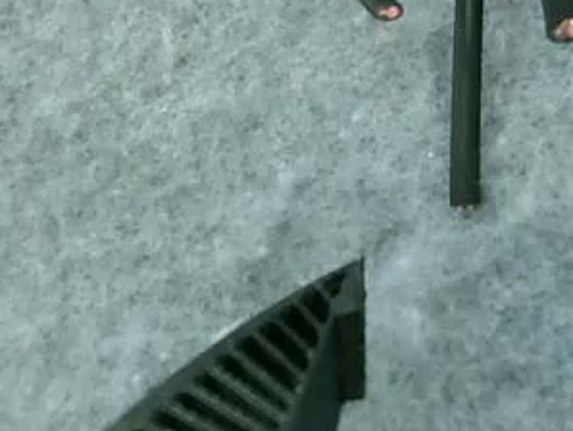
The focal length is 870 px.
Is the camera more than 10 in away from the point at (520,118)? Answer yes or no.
No
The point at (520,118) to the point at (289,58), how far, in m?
Estimated: 0.05 m.
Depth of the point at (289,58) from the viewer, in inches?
That's 6 in.
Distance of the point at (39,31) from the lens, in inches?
7 in.
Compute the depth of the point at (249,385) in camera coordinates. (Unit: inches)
4 in from the camera.
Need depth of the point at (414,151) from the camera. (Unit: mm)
I'd say 146 mm.
